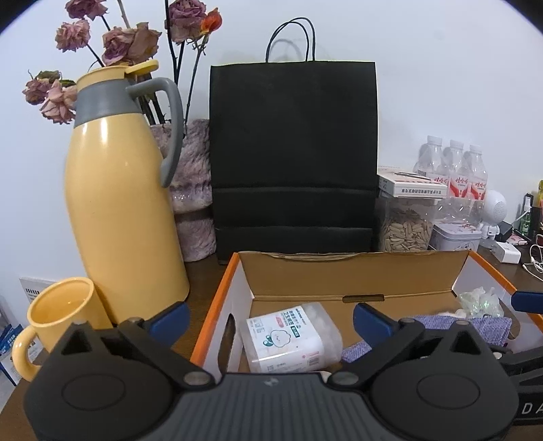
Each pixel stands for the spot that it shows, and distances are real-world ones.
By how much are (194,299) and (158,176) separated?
0.560 ft

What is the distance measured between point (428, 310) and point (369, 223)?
0.163 metres

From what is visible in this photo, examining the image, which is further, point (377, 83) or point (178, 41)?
point (377, 83)

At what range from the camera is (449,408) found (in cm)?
3.9

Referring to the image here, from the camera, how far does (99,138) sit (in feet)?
0.652

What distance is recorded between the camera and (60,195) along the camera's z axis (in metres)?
0.490

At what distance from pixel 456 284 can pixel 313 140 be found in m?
0.297

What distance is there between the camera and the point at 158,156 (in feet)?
0.834

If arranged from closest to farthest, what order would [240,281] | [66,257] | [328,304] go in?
[240,281]
[328,304]
[66,257]

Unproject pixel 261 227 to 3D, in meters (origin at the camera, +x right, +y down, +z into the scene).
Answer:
(-0.016, -0.028, 0.392)

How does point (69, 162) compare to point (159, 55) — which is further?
point (159, 55)

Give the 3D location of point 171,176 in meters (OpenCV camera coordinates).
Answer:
(-0.110, -0.074, 0.252)

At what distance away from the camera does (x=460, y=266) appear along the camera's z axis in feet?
0.931

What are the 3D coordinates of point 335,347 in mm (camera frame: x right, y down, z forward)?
(54, 87, 198)

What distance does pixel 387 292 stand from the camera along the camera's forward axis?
1.004 ft

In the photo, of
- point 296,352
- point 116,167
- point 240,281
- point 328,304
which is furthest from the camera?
point 328,304

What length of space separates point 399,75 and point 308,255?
40.6cm

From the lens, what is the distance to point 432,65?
0.340 metres

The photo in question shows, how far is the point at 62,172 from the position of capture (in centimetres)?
46.5

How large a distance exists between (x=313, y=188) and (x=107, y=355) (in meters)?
0.345

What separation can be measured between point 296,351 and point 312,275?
0.124 metres

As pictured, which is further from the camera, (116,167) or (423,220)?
(423,220)

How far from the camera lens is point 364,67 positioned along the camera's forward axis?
273 mm
